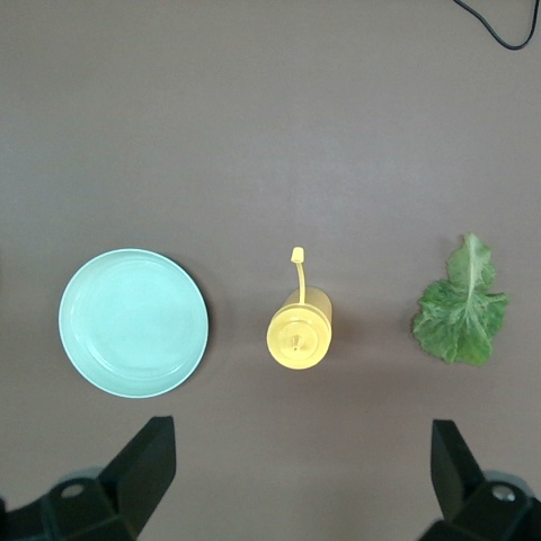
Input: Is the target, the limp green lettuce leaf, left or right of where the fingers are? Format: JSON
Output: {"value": "right"}
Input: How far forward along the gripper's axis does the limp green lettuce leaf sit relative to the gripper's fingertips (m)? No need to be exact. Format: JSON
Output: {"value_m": 0.40}
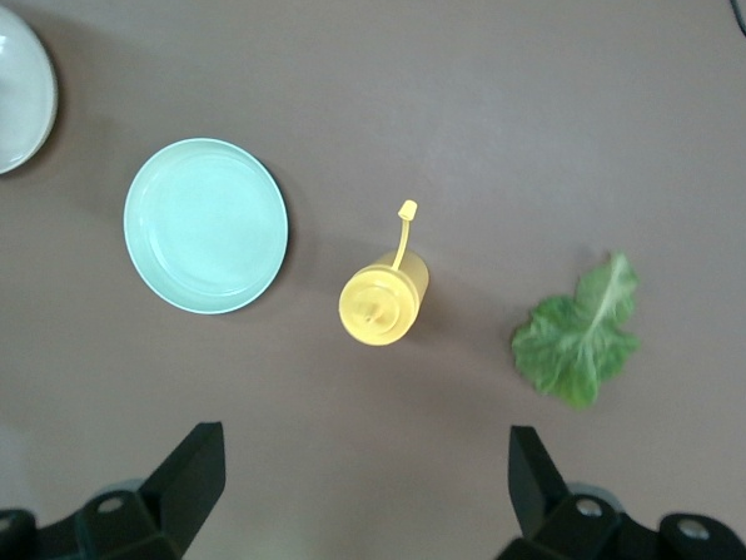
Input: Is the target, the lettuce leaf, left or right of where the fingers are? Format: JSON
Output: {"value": "right"}
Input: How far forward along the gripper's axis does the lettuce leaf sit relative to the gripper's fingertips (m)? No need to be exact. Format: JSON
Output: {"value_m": 0.34}
